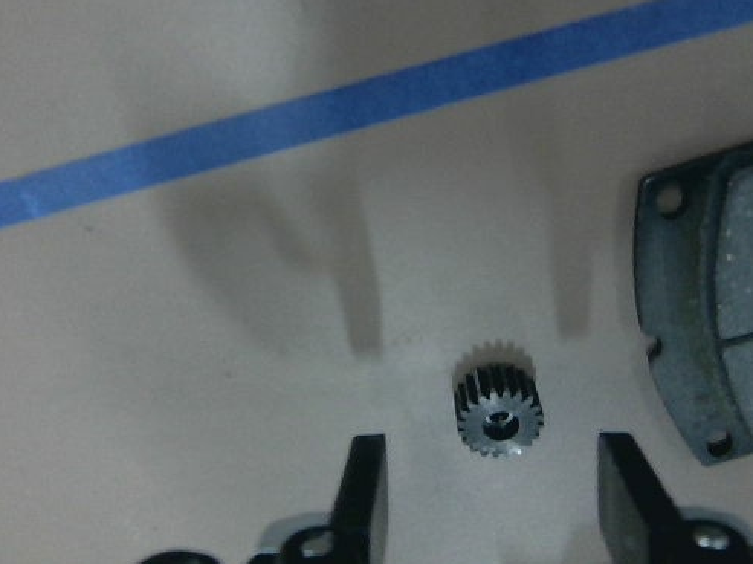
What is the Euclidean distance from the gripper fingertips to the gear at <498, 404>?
19 mm.
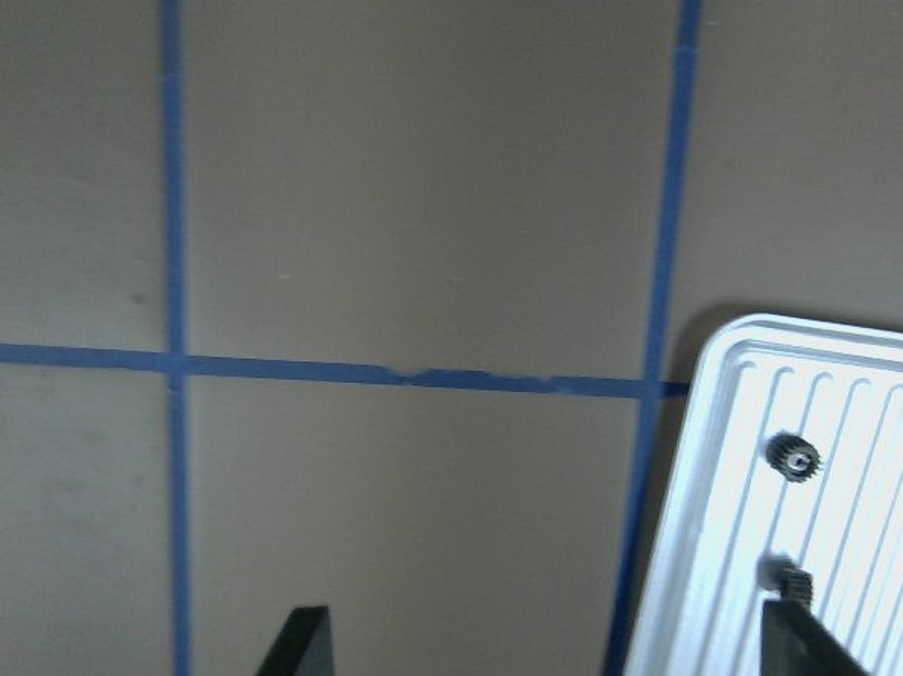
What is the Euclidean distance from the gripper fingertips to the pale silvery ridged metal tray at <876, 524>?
292 mm.
